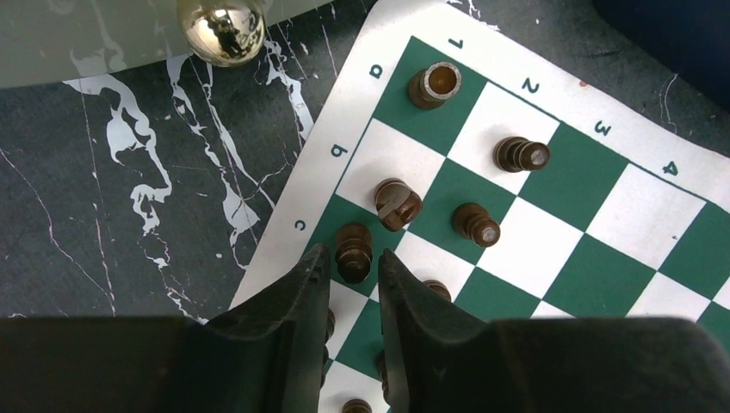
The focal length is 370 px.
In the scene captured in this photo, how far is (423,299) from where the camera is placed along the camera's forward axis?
0.296ft

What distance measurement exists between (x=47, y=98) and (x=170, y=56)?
0.073 metres

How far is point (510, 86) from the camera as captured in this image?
158 mm

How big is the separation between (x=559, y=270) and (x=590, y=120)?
69 millimetres

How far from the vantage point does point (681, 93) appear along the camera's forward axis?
159 millimetres

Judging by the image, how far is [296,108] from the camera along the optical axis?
0.161m

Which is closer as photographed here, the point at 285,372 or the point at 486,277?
the point at 285,372

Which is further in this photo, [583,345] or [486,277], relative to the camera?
[486,277]

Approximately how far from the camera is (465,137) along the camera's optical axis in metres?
0.162

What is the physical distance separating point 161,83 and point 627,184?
8.27 inches

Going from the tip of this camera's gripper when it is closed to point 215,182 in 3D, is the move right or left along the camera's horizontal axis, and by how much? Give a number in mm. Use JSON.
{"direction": "left", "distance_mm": 62}

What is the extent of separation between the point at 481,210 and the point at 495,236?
1.7 centimetres

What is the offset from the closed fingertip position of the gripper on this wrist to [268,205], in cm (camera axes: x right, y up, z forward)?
(-3.8, 2.0, 2.0)

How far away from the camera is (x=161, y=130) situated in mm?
163

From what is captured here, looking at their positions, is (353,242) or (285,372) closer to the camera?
(285,372)

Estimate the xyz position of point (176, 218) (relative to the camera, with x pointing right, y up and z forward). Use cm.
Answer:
(-8.4, -0.4, 17.0)

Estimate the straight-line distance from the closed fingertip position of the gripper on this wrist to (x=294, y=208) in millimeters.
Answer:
37

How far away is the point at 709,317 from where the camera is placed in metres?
0.177

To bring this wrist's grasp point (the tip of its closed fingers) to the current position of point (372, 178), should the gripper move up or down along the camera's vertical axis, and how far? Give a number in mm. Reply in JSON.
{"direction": "up", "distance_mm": 32}

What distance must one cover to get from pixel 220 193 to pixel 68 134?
0.072 m

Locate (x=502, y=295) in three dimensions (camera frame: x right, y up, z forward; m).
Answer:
(0.068, -0.040, 0.175)

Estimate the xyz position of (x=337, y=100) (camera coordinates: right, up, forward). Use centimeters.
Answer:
(-0.9, 4.7, 15.9)

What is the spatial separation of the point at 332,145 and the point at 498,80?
76 mm

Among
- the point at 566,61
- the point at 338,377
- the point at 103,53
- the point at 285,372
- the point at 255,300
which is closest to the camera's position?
the point at 285,372

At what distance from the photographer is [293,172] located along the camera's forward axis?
0.543 feet

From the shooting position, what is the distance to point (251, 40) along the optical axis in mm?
102

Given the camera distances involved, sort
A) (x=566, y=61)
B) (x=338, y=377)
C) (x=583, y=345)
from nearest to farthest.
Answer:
(x=583, y=345), (x=566, y=61), (x=338, y=377)
